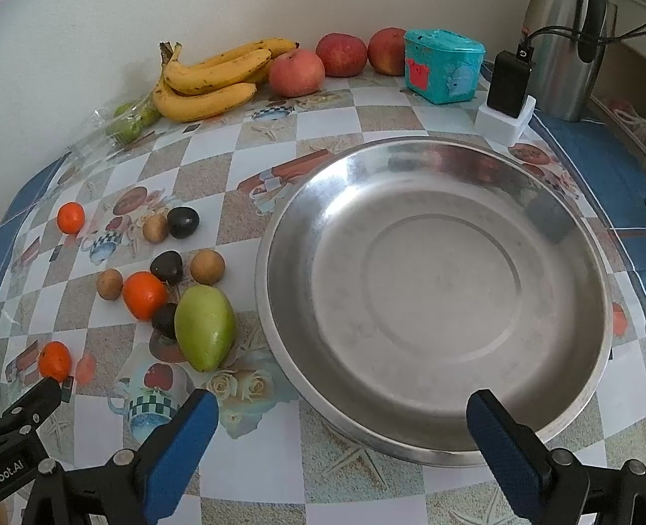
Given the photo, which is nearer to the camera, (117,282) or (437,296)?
(437,296)

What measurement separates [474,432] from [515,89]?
0.314m

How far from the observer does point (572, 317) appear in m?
0.158

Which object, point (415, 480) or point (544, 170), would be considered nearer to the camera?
point (415, 480)

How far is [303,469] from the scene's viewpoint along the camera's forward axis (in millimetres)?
143

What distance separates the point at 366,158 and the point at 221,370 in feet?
0.618

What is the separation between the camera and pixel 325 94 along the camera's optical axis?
1.194 ft

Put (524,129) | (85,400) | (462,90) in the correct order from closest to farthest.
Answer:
(85,400)
(524,129)
(462,90)

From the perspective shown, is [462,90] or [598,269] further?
[462,90]

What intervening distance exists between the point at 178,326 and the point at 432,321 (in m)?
0.159

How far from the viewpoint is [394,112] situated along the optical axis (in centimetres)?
32.0

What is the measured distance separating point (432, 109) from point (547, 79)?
8.34 inches

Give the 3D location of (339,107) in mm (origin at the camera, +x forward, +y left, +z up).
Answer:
(337, -18, 187)

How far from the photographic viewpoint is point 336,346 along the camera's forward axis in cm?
18.0

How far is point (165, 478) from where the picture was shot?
0.059m

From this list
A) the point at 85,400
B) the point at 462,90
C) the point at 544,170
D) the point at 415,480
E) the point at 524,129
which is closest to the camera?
the point at 415,480

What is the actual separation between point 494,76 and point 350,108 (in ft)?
0.550

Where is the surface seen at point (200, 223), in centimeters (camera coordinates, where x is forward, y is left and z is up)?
(26.1, 11.0, 3.7)

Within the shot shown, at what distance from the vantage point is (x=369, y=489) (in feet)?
0.435

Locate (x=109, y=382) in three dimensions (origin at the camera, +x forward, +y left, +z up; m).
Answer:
(0.186, 0.170, -0.086)

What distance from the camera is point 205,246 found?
24.5 cm

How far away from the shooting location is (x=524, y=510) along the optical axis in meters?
0.046

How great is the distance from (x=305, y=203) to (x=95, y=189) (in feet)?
1.121
